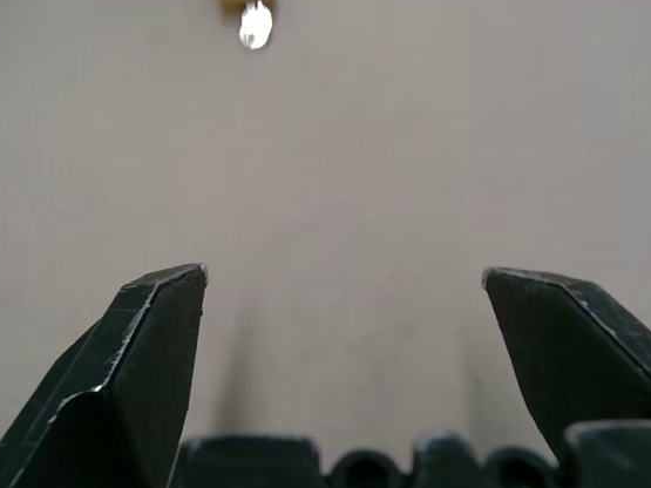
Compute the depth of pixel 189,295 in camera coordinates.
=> about 3.6 in
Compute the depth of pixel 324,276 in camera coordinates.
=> about 5.9 in
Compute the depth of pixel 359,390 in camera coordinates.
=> about 5.3 in
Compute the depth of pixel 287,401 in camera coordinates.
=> about 5.2 in
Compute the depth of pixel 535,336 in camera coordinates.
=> about 3.3 in
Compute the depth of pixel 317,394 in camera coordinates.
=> about 5.2 in
